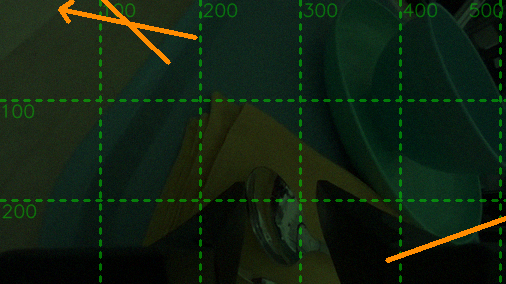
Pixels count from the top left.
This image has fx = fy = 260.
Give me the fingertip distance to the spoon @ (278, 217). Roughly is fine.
15 millimetres.
